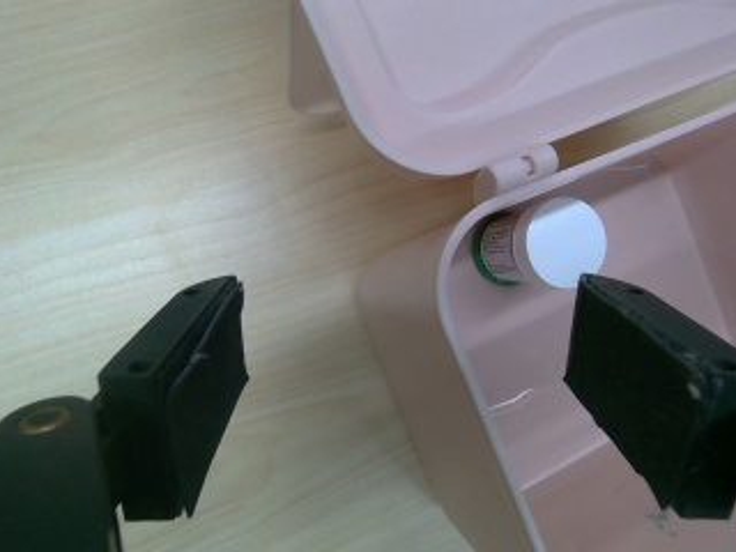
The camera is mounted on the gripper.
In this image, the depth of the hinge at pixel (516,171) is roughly 12.8 centimetres.
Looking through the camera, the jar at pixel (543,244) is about 21.3 centimetres away.
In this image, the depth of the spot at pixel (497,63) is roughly 16.4 centimetres.
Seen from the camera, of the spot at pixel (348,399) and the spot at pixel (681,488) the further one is the spot at pixel (348,399).
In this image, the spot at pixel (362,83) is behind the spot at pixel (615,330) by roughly 5.7 centimetres.
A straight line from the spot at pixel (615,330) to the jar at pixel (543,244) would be 13.3 centimetres long.
